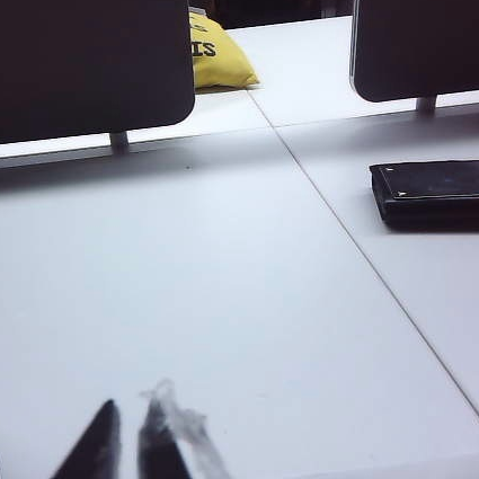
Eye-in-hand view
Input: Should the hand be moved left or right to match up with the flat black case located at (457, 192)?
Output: right
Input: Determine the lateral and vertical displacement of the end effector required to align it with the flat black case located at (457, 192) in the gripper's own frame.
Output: 22.8 centimetres to the right and 12.8 centimetres down
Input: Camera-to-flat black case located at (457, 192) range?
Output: around 42.1 centimetres
